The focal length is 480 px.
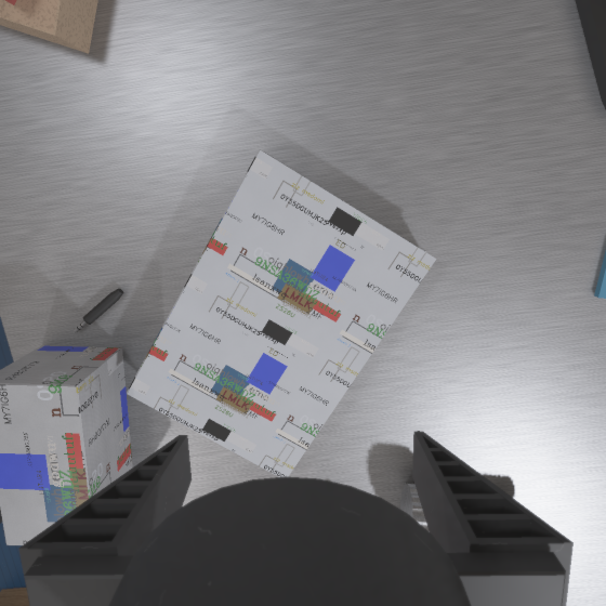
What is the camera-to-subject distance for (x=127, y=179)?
340mm

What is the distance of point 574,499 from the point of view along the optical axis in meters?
0.389

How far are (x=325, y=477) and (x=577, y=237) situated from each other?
0.866 feet

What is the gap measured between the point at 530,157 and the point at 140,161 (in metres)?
0.269

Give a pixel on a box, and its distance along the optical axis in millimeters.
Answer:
[60,434], 311 millimeters

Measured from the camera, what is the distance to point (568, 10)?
0.303 metres

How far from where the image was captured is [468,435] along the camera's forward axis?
1.242 ft

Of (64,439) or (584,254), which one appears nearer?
(64,439)

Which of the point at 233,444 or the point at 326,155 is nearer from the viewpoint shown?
the point at 326,155

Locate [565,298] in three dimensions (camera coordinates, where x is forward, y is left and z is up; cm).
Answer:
(34.9, -19.1, 0.4)

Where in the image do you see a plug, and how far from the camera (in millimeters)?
(100, 308), 356 millimeters

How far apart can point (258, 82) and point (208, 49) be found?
3.9cm

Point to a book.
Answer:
(277, 317)

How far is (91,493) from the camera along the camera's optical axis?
1.065 feet

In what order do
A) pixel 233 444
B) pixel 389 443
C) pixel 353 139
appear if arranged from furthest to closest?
pixel 389 443
pixel 233 444
pixel 353 139

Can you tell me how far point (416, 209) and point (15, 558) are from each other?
5.710ft

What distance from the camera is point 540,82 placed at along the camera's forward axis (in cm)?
31.4

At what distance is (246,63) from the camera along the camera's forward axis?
0.318 metres

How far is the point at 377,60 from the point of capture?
314 mm

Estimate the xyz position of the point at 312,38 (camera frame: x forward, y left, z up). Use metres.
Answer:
(0.313, -0.006, 0.173)
